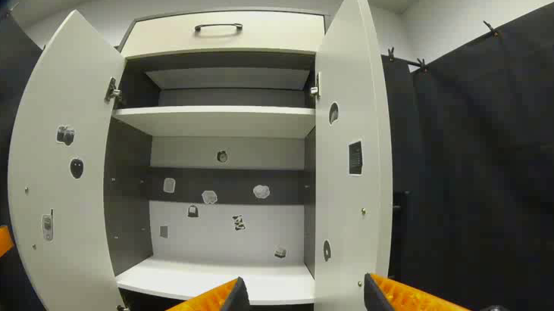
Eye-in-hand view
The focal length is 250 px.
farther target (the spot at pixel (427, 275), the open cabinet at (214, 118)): spot at pixel (427, 275)
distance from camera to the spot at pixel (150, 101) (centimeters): 69
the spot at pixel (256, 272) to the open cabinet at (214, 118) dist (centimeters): 49
